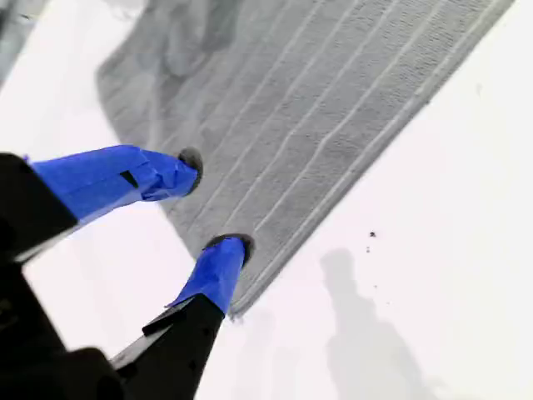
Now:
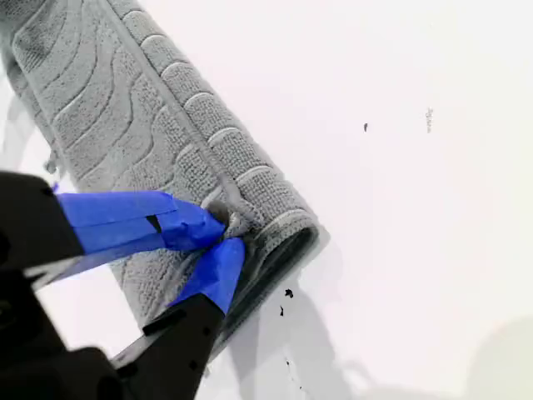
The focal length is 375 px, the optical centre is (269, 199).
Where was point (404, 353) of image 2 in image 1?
[478, 278]
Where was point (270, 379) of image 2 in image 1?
[364, 316]
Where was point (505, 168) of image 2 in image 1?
out of view
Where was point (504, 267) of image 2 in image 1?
out of view
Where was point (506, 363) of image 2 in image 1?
out of view
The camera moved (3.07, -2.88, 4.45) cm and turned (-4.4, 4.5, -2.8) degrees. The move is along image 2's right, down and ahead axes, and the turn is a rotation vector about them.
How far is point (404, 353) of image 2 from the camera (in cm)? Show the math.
Match in image 1: (478, 278)
Lens distortion: small
Without the rotation = (478, 278) rotated by (4.4, -4.5, 2.8) degrees = (435, 255)
Disparity in y = 255 - 353 = -98 px
Pixels from centre = 255 - 199 = 56 px
Depth = (focal length × move down - pixels from centre × move ahead) / disparity = (375 × (-2.88) - 56 × 4.45) / (-98) = (-1080 - 249.2) / (-98) = -1329.2 / (-98) = 13.6 cm
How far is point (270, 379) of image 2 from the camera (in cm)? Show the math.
Match in image 1: (364, 316)
Lens distortion: small
Without the rotation = (364, 316) rotated by (4.4, -4.5, 2.8) degrees = (327, 287)
Disparity in y = 287 - 379 = -92 px
Pixels from centre = 287 - 199 = 88 px
Depth = (focal length × move down - pixels from centre × move ahead) / disparity = (375 × (-2.88) - 88 × 4.45) / (-92) = (-1080 - 391.6) / (-92) = -1471.6 / (-92) = 16.0 cm
